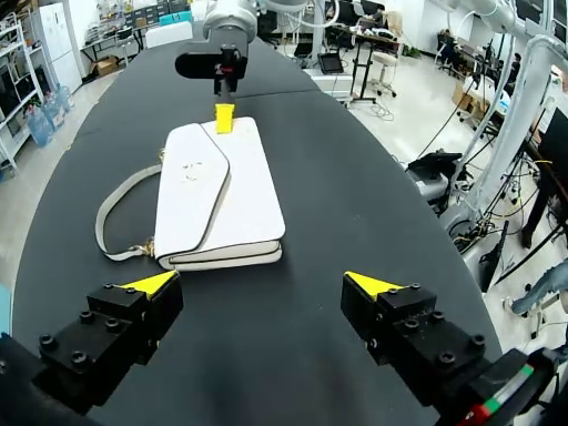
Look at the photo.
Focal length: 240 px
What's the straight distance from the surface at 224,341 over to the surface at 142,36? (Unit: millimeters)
Roughly 5347 mm
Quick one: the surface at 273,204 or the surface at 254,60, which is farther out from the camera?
The surface at 254,60
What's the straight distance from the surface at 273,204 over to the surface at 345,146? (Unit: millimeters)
Roughly 239 mm
